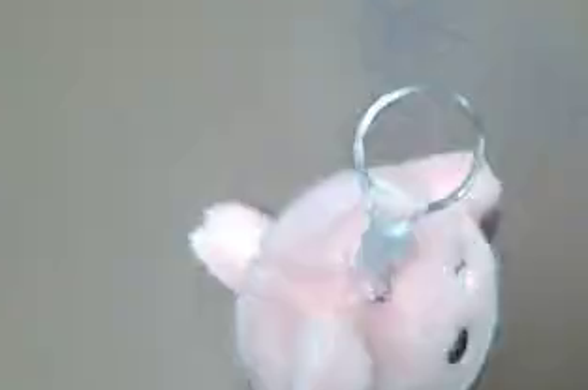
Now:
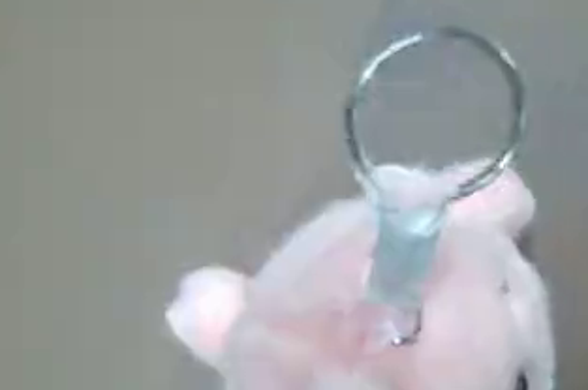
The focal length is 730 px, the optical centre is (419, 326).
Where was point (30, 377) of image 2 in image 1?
[76, 289]
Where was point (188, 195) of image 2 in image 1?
[211, 144]
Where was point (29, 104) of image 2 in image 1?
[77, 59]
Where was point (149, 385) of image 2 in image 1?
[175, 299]
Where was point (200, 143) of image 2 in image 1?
[222, 100]
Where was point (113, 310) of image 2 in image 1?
[146, 236]
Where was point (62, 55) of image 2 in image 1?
[107, 18]
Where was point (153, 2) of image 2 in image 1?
out of view
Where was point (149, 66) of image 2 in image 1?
[180, 32]
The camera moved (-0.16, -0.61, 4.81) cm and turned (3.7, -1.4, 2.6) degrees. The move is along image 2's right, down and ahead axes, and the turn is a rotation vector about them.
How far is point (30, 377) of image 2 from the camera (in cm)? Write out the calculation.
In image 1: (76, 289)
Lens distortion: small
Corrected for the turn = (76, 289) rotated by (-3.7, 1.4, -2.6) degrees = (97, 351)
Shift in x = 97 - 30 = 67 px
Pixels from centre = 97 - 419 = -322 px
Depth = (focal length × move right - pixels from centre × move ahead) / shift = (730 × (-0.16) - (-322) × 4.81) / 67 = (-116.8 - (-1548.82)) / 67 = 1432.02 / 67 = 21.4 cm
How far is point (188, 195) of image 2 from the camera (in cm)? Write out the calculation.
In image 1: (211, 144)
Lens distortion: small
Corrected for the turn = (211, 144) rotated by (-3.7, 1.4, -2.6) degrees = (226, 203)
Shift in x = 226 - 188 = 38 px
Pixels from centre = 226 - 419 = -193 px
Depth = (focal length × move right - pixels from centre × move ahead) / shift = (730 × (-0.16) - (-193) × 4.81) / 38 = (-116.8 - (-928.33)) / 38 = 811.53 / 38 = 21.4 cm
